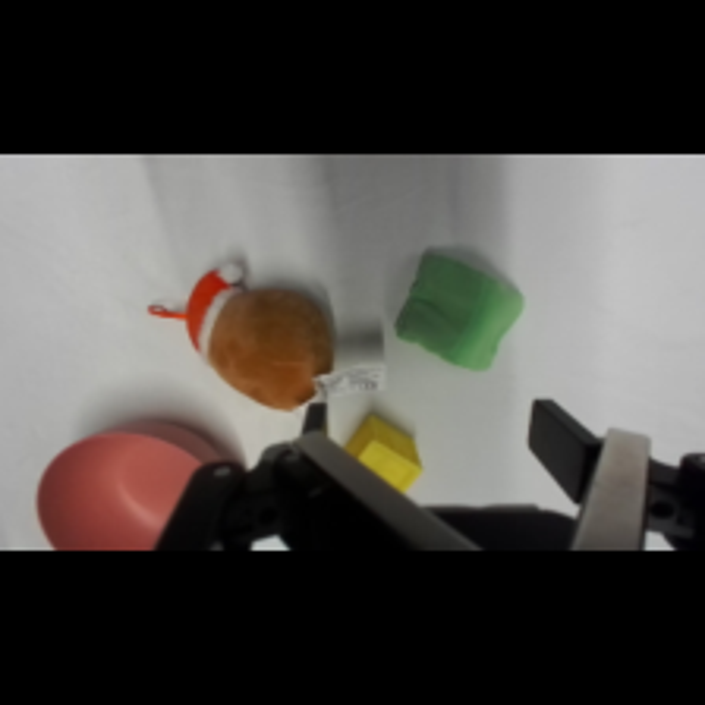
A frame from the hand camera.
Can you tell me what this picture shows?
It shows a gripper's dark jaws over a white surface with a brown plush toy, a folded-looking green item, a yellow block and a pink bowl.

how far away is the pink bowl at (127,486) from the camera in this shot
The depth is 39.1 centimetres.

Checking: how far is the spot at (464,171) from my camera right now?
Roughly 31.3 centimetres from the viewpoint.

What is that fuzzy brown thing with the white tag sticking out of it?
It looks like a small plush toy wearing a red and white hat.

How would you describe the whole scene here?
A few colorful objects are spread out on a white, cloth-like surface, seen from above. A brown plush toy and a soft-looking green item lie farther from the gripper, while a pink bowl and a yellow block sit nearer to it. The gripper's black and gray jaws reach in from the bottom, and black bands fill the top and bottom of the image.

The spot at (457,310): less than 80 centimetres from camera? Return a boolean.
true

